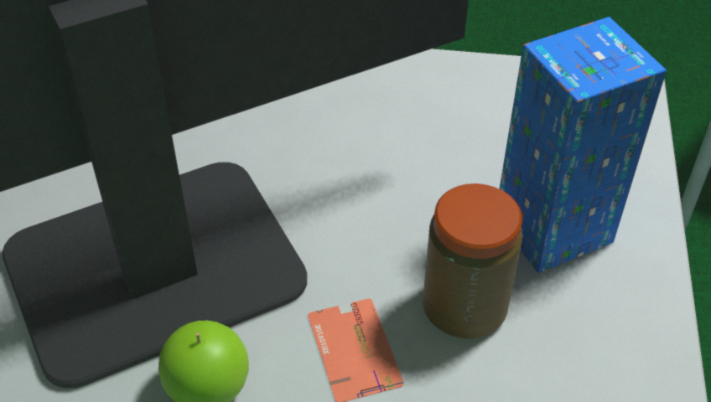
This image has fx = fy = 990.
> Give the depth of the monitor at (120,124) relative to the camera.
66.3 cm
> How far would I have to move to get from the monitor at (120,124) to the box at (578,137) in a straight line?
32.1 cm
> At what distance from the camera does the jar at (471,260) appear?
70.7 cm
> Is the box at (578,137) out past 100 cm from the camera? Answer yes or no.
no
